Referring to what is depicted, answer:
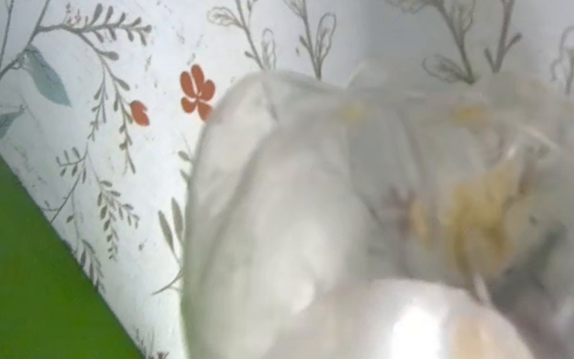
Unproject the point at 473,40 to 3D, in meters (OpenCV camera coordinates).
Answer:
(0.040, -0.028, 0.092)

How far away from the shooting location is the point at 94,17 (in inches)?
7.22

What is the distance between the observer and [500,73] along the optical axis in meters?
0.090

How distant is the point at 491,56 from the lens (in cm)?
9.0

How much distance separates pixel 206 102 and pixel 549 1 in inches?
4.14

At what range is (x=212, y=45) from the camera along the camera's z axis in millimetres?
147

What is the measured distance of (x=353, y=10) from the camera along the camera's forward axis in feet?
0.364

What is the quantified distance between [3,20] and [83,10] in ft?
0.197

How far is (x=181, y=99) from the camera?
0.162m

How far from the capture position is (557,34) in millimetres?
80

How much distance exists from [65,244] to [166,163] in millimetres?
82

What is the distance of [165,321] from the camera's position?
0.639ft

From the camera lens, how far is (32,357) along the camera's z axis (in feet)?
0.643

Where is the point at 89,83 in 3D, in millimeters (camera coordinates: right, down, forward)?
(-70, -35, 195)

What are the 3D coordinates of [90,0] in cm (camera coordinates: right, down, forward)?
(-6.6, -6.1, 18.3)

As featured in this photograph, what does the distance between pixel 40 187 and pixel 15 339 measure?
63mm
